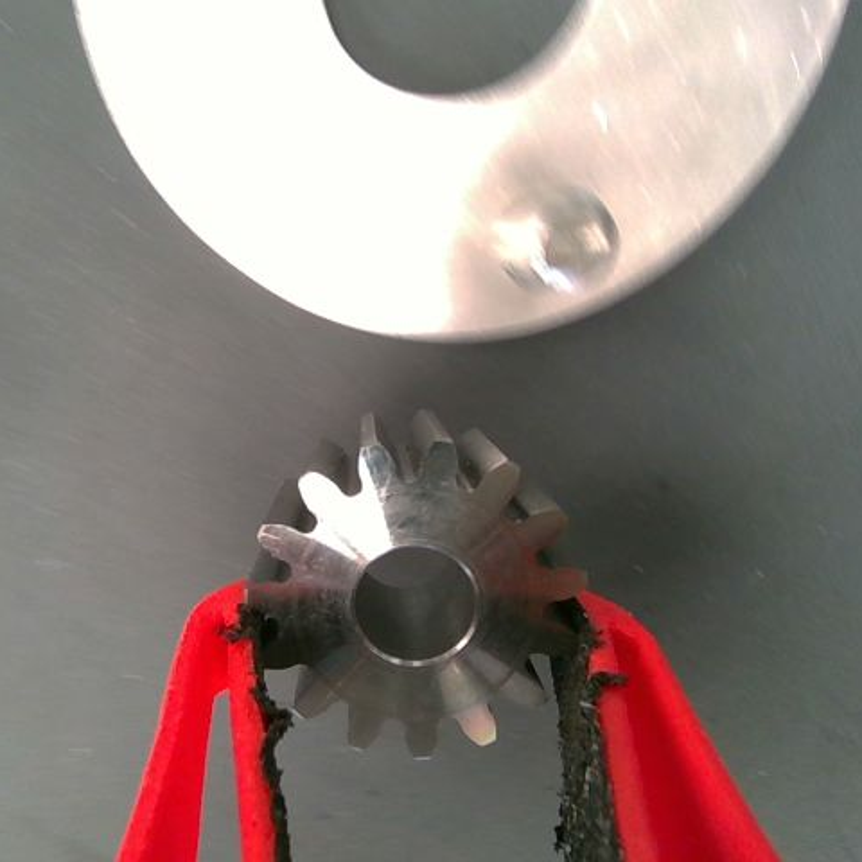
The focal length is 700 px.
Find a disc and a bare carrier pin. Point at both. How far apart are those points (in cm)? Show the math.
Disc: pixel (291, 198), depth: about 13.5 cm
Bare carrier pin: pixel (555, 241), depth: about 13.5 cm
Difference across the image: about 5.2 cm
Depth difference = 13.5 - 13.5 = 0.0 cm
Straight-line distance = sqrt(difference across the image^2 + depth difference^2) = sqrt(5.2^2 + 0.0^2) = 5.2 cm
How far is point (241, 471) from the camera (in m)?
0.154
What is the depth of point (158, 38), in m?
0.130
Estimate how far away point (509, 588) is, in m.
0.084
